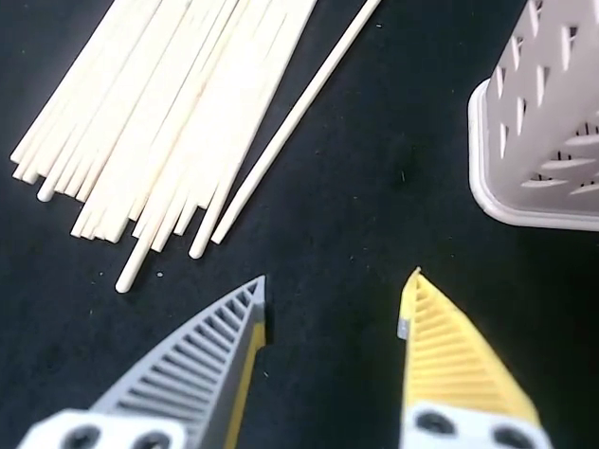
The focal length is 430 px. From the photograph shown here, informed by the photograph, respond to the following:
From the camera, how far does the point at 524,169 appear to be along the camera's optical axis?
0.151 meters

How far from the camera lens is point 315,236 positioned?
0.601 feet

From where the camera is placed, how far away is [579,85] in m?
0.114

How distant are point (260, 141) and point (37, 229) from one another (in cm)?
10.9

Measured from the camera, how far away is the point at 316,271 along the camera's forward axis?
17.8 cm

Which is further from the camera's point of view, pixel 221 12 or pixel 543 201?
pixel 221 12

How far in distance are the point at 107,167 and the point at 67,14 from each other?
0.338ft

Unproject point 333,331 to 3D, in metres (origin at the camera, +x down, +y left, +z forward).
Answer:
(0.042, -0.013, 0.170)

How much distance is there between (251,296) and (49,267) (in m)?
0.119

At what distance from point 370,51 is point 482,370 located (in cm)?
16.7

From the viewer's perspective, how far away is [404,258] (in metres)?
0.177

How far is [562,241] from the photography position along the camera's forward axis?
0.175 meters

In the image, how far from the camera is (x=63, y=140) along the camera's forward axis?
206 millimetres

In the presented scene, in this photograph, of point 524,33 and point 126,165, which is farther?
point 126,165

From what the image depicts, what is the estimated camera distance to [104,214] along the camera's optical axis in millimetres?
193

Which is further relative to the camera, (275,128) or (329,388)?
(275,128)

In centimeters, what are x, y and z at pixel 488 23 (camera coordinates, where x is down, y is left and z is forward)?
(-9.9, -9.3, 21.3)

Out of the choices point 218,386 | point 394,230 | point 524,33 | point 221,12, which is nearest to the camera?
point 218,386

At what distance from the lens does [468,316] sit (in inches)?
6.62

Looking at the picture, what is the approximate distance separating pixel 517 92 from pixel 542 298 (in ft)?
0.257

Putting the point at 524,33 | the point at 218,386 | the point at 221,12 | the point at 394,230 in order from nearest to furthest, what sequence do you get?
the point at 218,386, the point at 524,33, the point at 394,230, the point at 221,12

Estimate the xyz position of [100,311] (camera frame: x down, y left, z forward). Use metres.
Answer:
(0.036, 0.083, 0.180)

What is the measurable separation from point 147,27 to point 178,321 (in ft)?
0.509
